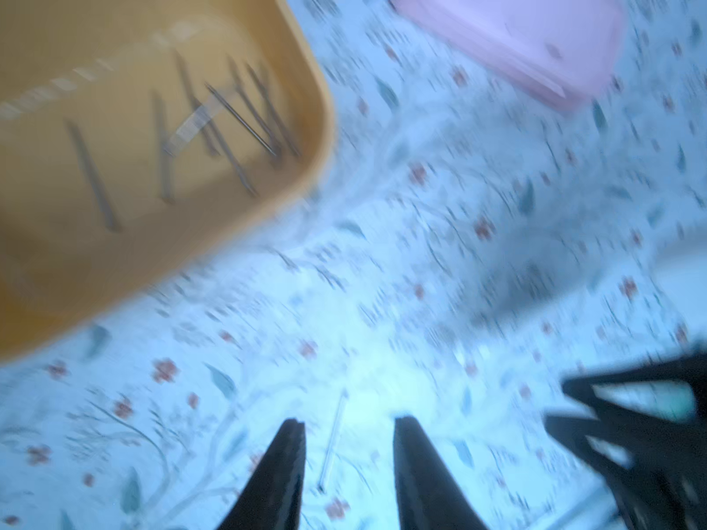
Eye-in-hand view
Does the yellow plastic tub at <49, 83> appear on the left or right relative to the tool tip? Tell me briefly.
In this image, the yellow plastic tub at <49, 83> sits on the gripper's left.
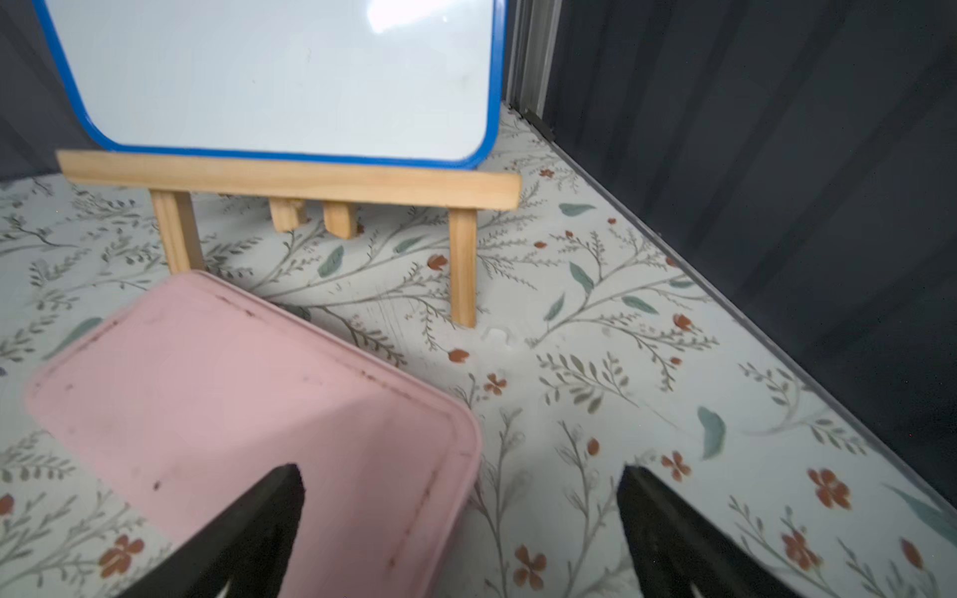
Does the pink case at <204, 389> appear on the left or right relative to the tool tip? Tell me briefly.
In this image, the pink case at <204, 389> sits on the gripper's left.
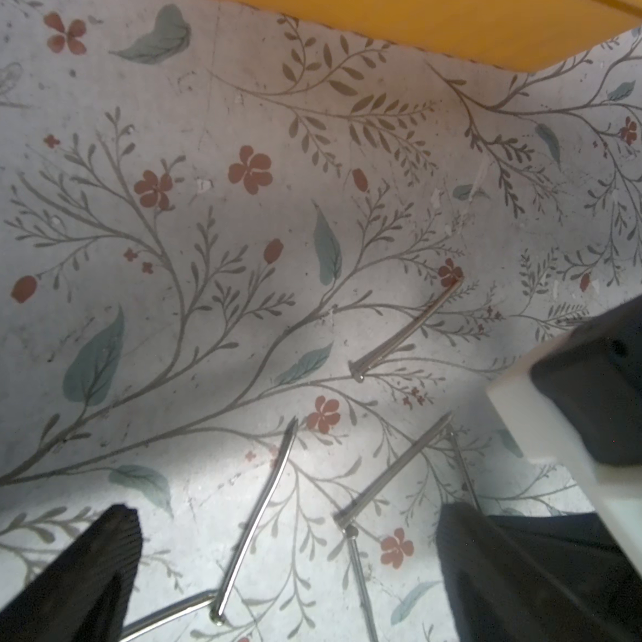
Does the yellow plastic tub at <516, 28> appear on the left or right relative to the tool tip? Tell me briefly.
In this image, the yellow plastic tub at <516, 28> sits on the gripper's right.
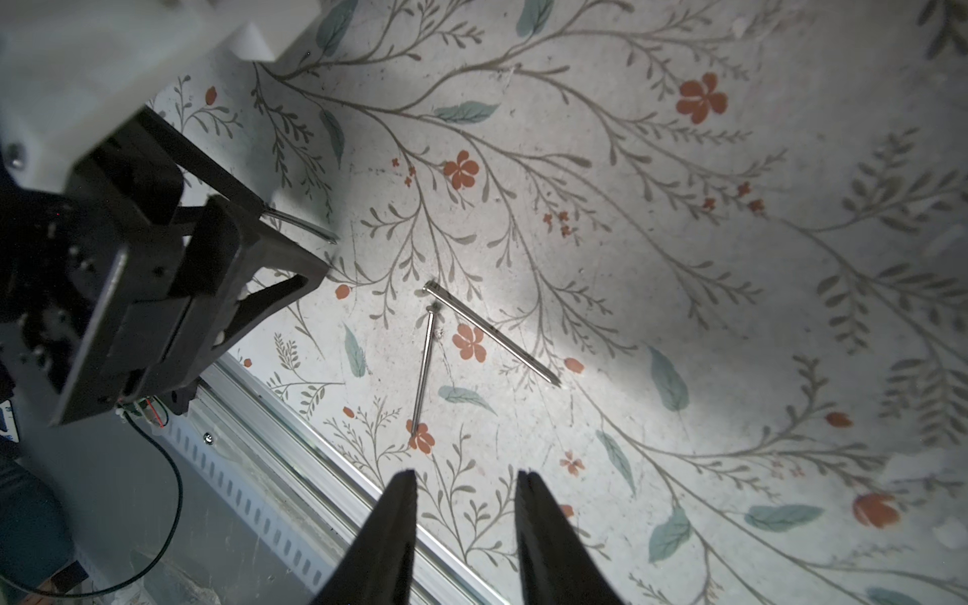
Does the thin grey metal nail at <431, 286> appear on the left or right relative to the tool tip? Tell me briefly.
In this image, the thin grey metal nail at <431, 286> sits on the gripper's left.
